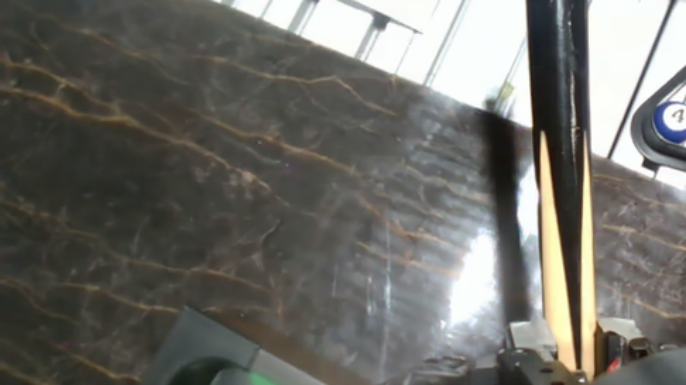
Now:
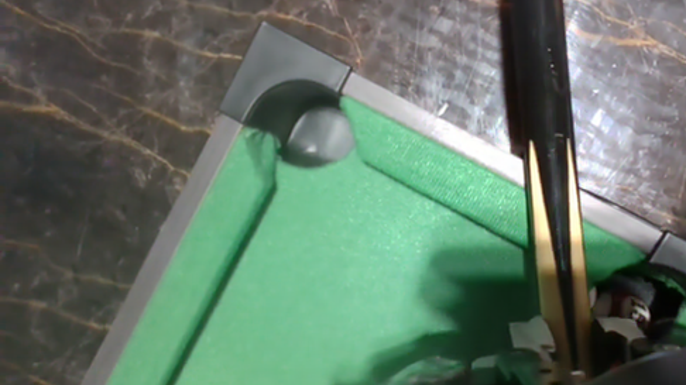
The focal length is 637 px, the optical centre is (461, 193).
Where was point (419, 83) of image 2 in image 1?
[333, 331]
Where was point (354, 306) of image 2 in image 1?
out of view
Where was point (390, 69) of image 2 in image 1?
[307, 319]
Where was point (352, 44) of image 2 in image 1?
[274, 296]
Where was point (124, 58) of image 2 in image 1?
[64, 310]
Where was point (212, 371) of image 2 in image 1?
out of view
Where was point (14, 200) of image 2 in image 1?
out of view
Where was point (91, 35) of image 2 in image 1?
[35, 288]
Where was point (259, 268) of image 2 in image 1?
out of view
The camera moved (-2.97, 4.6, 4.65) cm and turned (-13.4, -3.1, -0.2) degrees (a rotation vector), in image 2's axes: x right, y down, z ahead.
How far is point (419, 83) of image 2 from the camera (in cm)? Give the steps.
Same point in image 1: (333, 331)
Lens distortion: small
Corrected for the turn = (333, 331) rotated by (13.4, 3.1, 0.2) degrees = (371, 179)
Shift in y = 179 - 83 = 96 px
Pixels from centre = 179 - 193 = -14 px
Depth = (focal length × move down - pixels from centre × move ahead) / shift = (637 × 4.6 - (-14) × 4.65) / 96 = (2930.2 - (-65.1)) / 96 = 2995.3 / 96 = 31.2 cm
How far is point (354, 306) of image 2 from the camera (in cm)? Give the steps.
Same point in image 1: out of view, so can't triangulate
Estimated depth ≈ 25.6 cm
